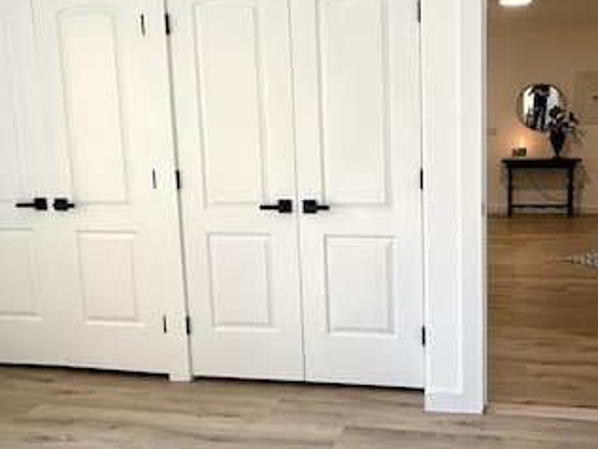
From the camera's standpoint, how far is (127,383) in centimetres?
348

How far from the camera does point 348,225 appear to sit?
3.06 meters

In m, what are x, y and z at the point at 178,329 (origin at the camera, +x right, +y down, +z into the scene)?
(-0.61, 0.55, 3.42)

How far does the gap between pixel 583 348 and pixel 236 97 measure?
2.39 meters

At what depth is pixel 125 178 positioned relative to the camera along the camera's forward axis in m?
3.40

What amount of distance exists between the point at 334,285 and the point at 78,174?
147cm

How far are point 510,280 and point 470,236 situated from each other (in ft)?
8.99

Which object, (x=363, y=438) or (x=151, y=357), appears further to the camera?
(x=151, y=357)

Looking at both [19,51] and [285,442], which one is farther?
[19,51]

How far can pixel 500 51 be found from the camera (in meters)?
8.53

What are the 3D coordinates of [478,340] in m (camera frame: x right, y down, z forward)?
(0.80, 0.52, 2.73)

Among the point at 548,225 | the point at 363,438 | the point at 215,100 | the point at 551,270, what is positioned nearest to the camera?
the point at 363,438

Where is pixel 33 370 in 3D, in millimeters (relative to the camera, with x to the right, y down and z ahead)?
(-1442, 808, 3757)

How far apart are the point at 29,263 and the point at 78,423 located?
3.42 feet

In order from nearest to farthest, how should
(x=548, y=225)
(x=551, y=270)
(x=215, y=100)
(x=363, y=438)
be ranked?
(x=363, y=438) → (x=215, y=100) → (x=551, y=270) → (x=548, y=225)

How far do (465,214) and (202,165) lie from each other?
134 cm

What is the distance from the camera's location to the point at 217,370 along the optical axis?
342 cm

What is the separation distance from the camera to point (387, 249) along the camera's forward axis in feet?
9.89

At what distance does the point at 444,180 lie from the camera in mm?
2678

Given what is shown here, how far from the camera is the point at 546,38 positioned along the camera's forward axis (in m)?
8.29

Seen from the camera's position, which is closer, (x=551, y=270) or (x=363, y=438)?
(x=363, y=438)

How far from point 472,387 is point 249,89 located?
1.74 metres

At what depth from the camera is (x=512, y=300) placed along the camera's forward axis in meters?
4.56
